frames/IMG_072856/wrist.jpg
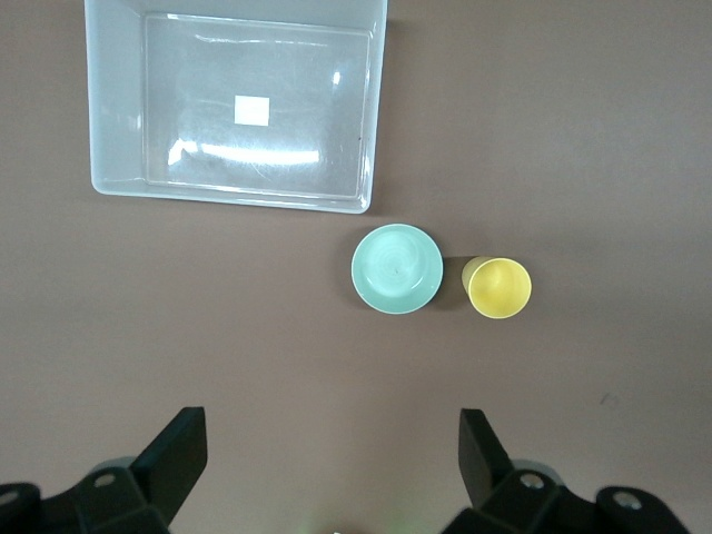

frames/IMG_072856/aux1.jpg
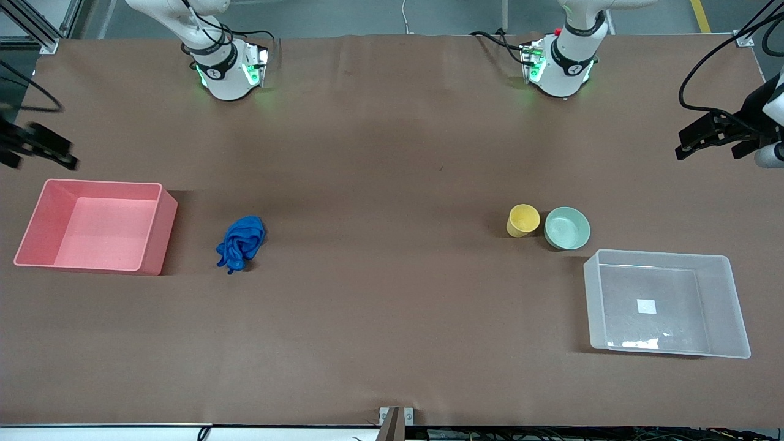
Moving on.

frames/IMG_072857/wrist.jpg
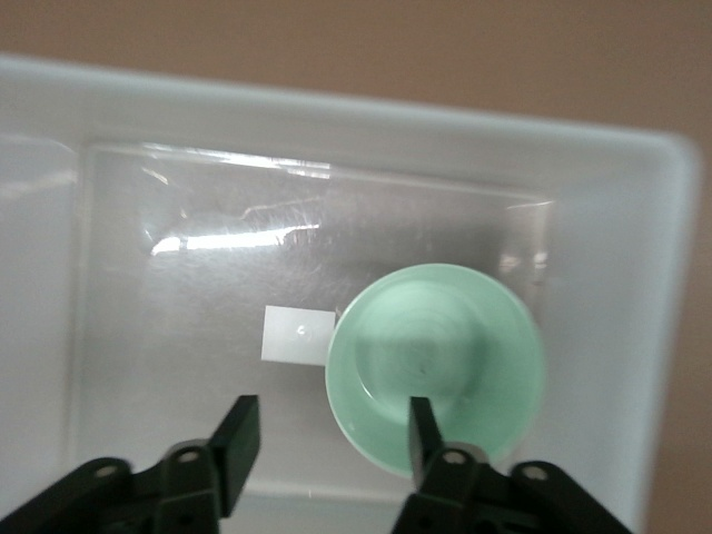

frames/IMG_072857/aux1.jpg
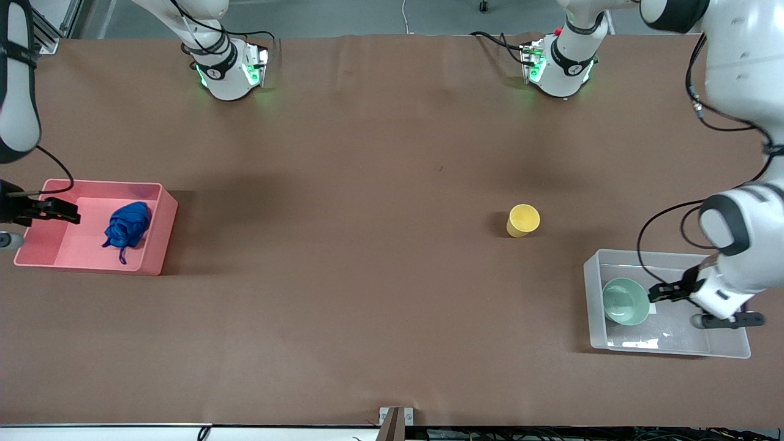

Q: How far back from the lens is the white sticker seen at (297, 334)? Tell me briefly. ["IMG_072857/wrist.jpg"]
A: 277 millimeters, roughly.
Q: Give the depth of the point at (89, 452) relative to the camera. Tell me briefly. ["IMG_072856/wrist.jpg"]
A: About 657 millimeters from the camera.
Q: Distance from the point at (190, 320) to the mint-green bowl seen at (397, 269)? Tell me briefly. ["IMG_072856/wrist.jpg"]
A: The distance is about 305 millimeters.
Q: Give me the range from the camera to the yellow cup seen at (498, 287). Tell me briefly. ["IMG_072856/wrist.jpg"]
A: Somewhere near 576 millimeters.
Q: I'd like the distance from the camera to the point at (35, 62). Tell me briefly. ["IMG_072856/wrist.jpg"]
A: I'd estimate 552 millimeters.
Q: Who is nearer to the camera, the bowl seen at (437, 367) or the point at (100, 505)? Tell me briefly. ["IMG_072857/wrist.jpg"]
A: Should be the point at (100, 505).
